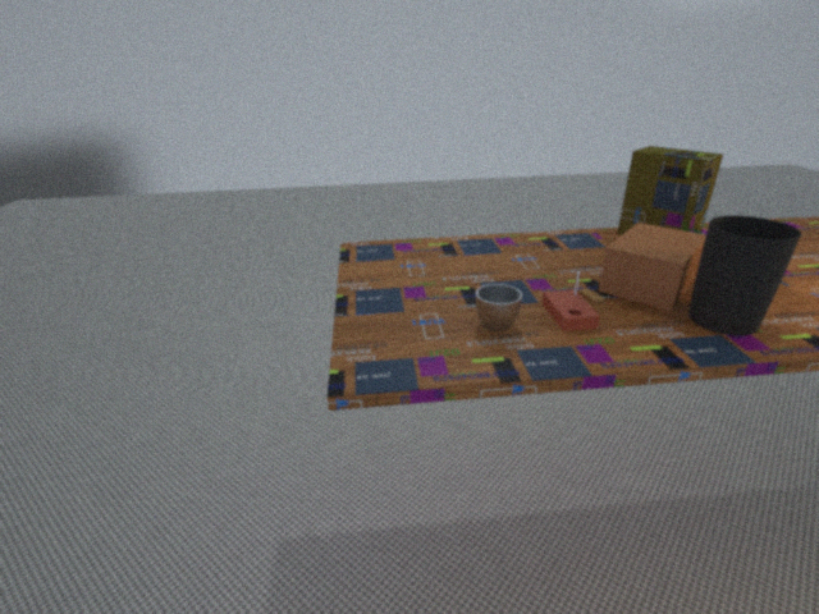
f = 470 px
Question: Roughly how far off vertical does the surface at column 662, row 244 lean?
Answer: roughly 90°

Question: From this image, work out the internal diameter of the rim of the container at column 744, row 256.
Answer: roughly 12 centimeters

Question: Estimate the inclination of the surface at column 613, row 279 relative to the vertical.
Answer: roughly 0°

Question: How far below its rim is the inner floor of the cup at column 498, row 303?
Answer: roughly 6 centimeters

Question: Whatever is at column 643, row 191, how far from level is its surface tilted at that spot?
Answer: roughly 90°

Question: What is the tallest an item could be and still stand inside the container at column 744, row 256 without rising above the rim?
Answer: roughly 17 centimeters

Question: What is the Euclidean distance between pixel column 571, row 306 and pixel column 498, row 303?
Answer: roughly 16 centimeters

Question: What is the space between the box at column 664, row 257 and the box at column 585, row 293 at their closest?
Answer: roughly 2 centimeters

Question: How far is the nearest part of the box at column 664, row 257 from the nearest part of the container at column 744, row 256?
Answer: roughly 2 centimeters

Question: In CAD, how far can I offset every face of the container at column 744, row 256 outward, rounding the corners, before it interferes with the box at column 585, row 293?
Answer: roughly 15 centimeters

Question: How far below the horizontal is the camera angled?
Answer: roughly 28°

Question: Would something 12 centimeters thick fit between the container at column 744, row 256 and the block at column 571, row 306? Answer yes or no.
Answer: yes

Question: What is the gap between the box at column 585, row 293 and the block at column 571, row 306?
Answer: roughly 3 centimeters

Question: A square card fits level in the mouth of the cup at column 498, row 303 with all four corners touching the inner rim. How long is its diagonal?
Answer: roughly 7 centimeters

